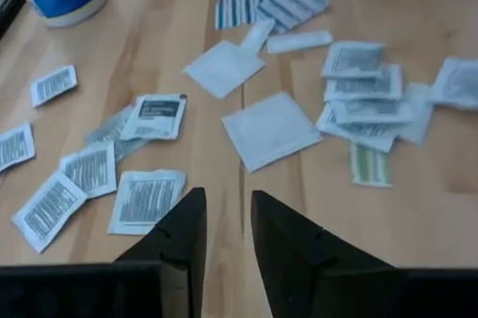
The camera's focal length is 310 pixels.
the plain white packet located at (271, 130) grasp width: 6.4 centimeters
